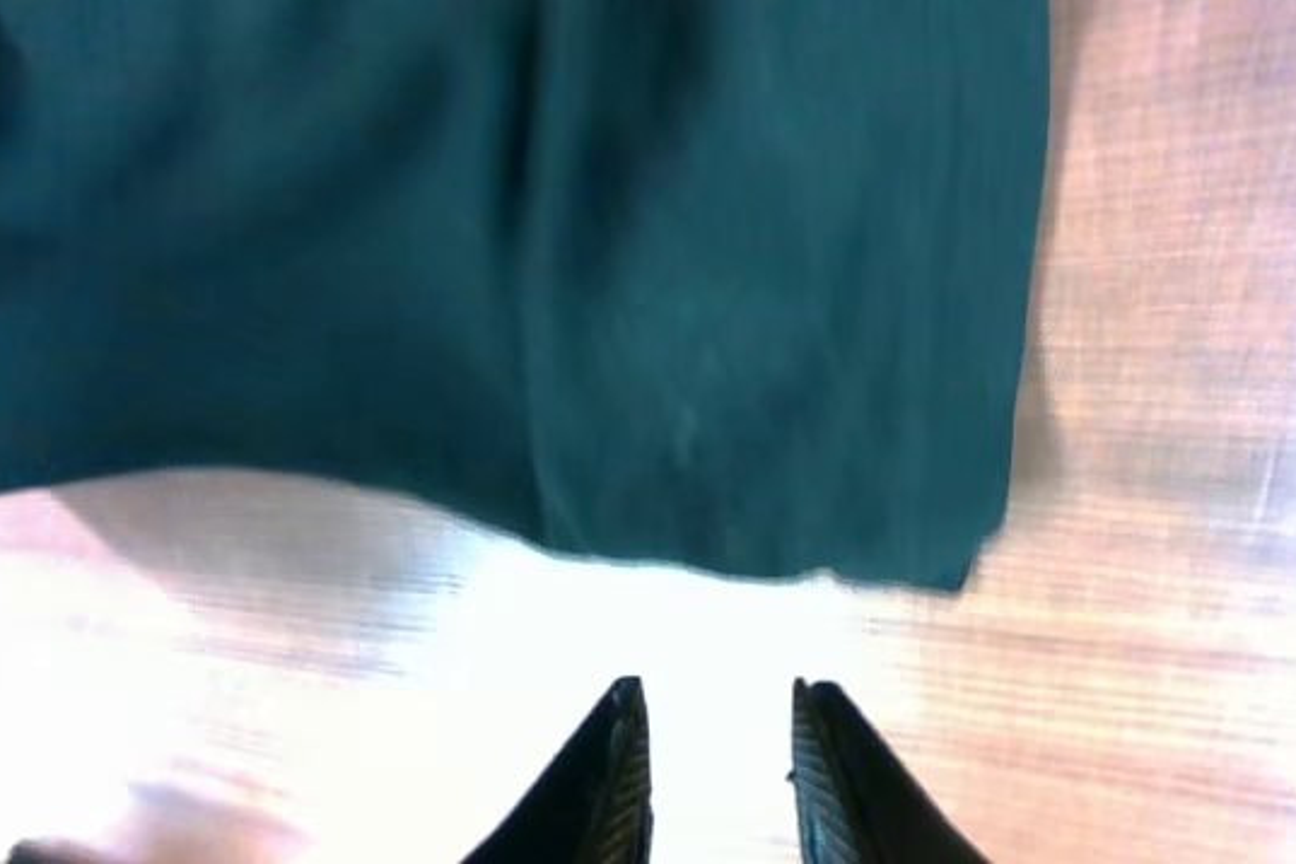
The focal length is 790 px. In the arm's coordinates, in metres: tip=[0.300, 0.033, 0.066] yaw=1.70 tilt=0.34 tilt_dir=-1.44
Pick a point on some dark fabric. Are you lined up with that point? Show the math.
Dark fabric: at (556, 261)
Spot straight below the gripper: (865, 452)
Gap right in the image: about -0.069 m
Gap up in the image: about 0.034 m
Image right, in the arm's axes = (cos(yaw), sin(yaw)) = (cos(1.70), sin(1.70)) = (-0.129, 0.992)
Image up, in the arm's axes = (-sin(yaw), cos(yaw)) = (-0.992, -0.129)
Move = gap right * image right + gap up * image up = -0.069 * (-0.129, 0.992) + 0.034 * (-0.992, -0.129) = (-0.025, -0.073) m
Target = tip + move = (0.300, 0.033) + (-0.025, -0.073) = (0.275, -0.040) m
Length of the move = sqrt((-0.025)^2 + (-0.073)^2) = 0.077 m
Lined up (within 0.02 m)? 0.077 >= 0.02, so no
